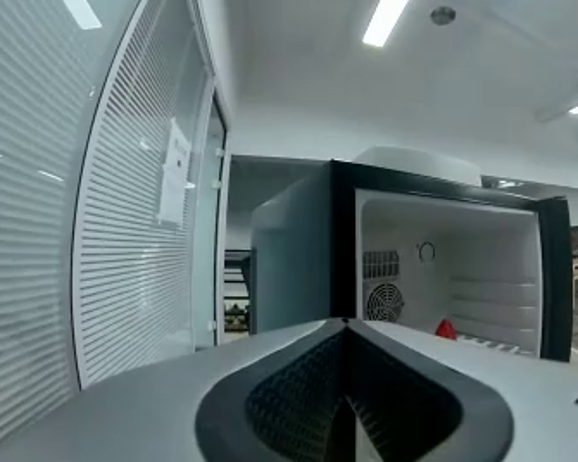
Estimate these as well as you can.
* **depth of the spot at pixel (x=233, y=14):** 1.9 m
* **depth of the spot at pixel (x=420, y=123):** 3.0 m
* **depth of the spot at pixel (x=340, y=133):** 2.9 m
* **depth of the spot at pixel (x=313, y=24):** 2.3 m
